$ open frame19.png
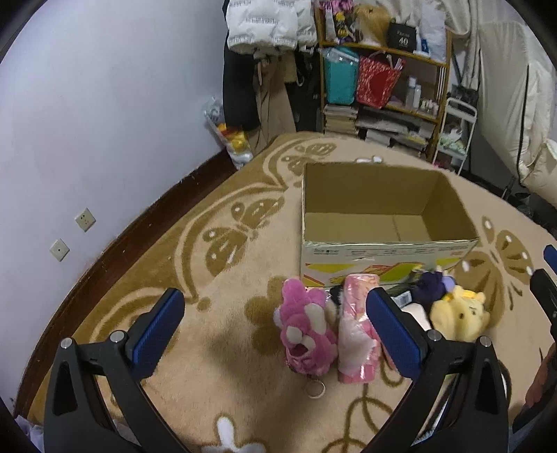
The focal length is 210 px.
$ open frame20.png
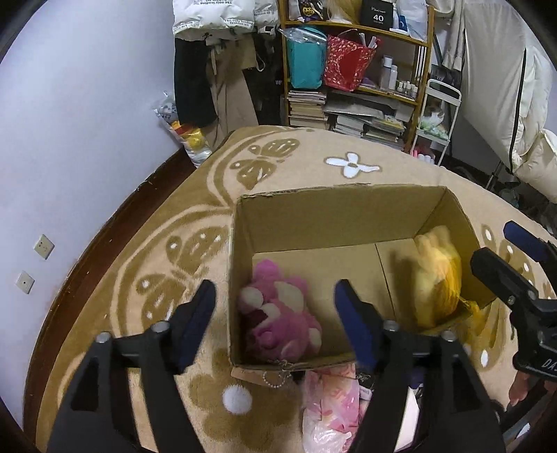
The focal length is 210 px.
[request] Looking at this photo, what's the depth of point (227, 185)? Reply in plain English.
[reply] 397 mm from the camera.
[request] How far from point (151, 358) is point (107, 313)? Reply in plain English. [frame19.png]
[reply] The distance is about 351 mm.
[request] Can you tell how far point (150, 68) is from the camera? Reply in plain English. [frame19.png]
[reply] 696 mm, roughly.
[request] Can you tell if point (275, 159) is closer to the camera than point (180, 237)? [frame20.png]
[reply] No
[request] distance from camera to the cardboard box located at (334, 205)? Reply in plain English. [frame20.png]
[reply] Approximately 211 mm.
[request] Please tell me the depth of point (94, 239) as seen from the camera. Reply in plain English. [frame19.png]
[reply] 793 mm.
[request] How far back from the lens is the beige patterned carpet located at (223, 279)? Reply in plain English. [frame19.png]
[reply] Estimated at 314 mm.
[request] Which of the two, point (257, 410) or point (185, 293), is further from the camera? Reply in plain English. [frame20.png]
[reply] It would be point (185, 293).
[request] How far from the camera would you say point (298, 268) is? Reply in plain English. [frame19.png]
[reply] Close to 319 mm.
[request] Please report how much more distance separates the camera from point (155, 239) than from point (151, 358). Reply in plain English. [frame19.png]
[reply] By about 1031 mm.
